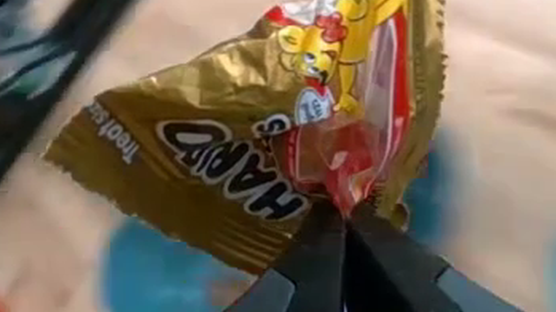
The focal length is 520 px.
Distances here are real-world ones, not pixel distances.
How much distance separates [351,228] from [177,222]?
5.4 centimetres

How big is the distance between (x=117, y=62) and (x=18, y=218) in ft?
0.59

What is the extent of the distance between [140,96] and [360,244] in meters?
0.06

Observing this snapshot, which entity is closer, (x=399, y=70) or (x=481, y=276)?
(x=399, y=70)

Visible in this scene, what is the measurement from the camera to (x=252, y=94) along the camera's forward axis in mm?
113

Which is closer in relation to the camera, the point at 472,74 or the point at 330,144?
the point at 330,144

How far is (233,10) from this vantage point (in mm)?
472

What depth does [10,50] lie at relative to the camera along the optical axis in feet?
1.91

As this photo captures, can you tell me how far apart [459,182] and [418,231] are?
1.58 inches

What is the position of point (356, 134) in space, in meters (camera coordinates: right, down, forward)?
(0.017, -0.005, 0.110)

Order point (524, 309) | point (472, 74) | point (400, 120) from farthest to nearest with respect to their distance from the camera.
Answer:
point (472, 74), point (524, 309), point (400, 120)

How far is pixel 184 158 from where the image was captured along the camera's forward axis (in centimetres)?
12.1

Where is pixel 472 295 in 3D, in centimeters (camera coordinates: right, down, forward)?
(2.5, 1.8, 6.6)

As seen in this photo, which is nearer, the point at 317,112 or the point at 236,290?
the point at 317,112

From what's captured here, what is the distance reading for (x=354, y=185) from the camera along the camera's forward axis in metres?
0.10

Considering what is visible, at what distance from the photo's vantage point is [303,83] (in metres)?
0.11

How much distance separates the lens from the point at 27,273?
0.47 m

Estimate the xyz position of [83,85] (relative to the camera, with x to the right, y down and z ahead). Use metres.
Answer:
(-0.201, -0.074, 0.539)

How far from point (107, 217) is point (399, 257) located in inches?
16.22

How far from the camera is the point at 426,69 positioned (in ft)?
0.36

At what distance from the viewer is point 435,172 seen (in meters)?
0.33

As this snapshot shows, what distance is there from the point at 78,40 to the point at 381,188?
519 millimetres

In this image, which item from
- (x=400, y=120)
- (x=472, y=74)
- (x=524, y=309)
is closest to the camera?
(x=400, y=120)
